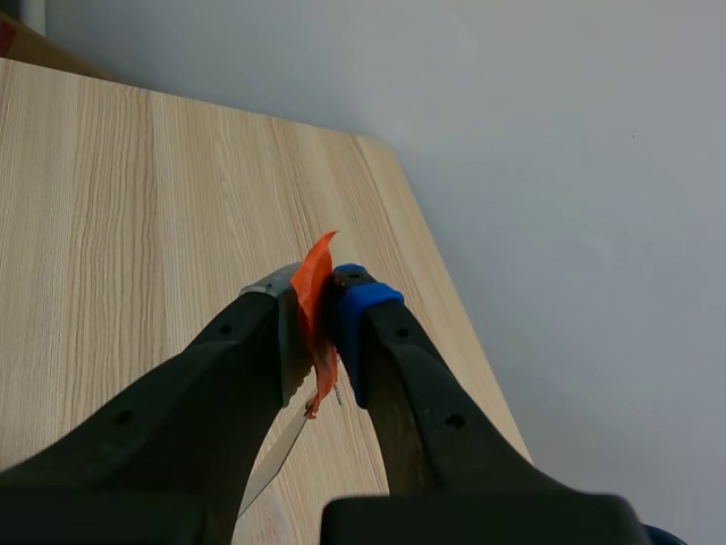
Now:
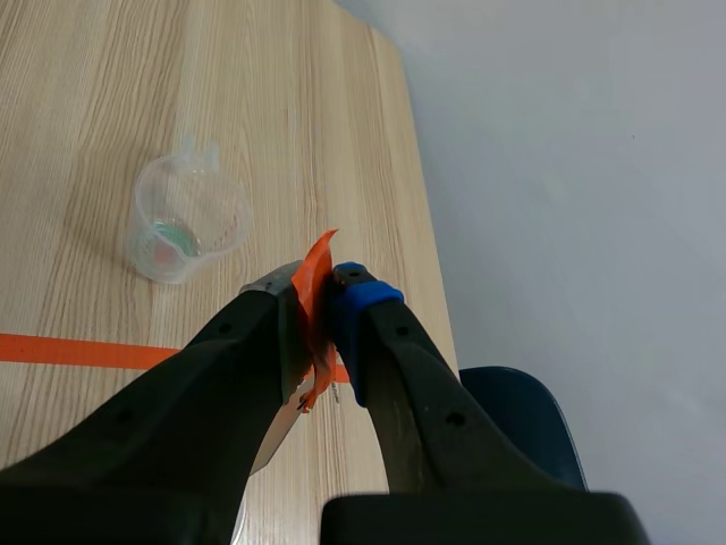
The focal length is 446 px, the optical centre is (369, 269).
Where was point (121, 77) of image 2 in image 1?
[97, 344]
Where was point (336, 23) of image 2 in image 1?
[319, 150]
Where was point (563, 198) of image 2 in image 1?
[611, 257]
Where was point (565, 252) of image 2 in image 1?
[627, 309]
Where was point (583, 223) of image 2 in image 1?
[641, 277]
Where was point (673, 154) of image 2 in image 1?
out of view
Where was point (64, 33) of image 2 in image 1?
[20, 318]
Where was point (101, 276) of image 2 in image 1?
out of view
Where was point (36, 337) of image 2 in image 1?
out of view
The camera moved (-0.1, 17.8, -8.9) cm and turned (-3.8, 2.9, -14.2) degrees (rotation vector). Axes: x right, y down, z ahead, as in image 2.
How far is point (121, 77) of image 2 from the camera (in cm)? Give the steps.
Match in image 1: (97, 344)
Lens distortion: small
Without the rotation = (97, 344) rotated by (3.8, -2.9, 14.2) degrees = (60, 243)
Disparity in y = 243 - 77 = 166 px
Pixels from centre = 243 - 269 = -26 px
Depth = (focal length * move down - pixels from centre * move ahead) / disparity = (446 * 17.8 - (-26) * (-8.9)) / 166 = (7938.8 - 231.4) / 166 = 7707.4 / 166 = 46.4 cm
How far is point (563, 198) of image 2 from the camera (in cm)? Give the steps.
Match in image 1: (611, 257)
Lens distortion: small
Without the rotation = (611, 257) rotated by (3.8, -2.9, 14.2) degrees = (582, 284)
Disparity in y = 284 - 198 = 86 px
Pixels from centre = 284 - 269 = 15 px
Depth = (focal length * move down - pixels from centre * move ahead) / disparity = (446 * 17.8 - 15 * (-8.9)) / 86 = (7938.8 - (-133.5)) / 86 = 8072.3 / 86 = 93.9 cm
